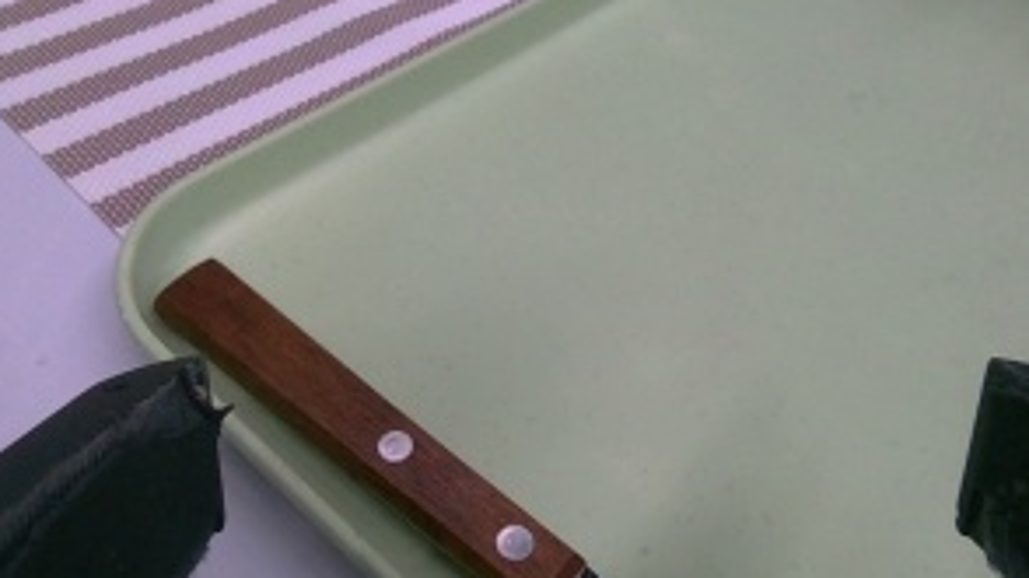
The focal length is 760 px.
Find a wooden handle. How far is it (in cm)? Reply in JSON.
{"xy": [215, 310], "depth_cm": 15.2}
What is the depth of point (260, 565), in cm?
13.7
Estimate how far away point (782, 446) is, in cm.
16.1
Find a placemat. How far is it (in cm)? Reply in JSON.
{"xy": [148, 33], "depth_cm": 22.7}
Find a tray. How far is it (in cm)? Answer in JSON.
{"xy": [838, 159], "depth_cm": 22.4}
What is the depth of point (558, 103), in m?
0.224
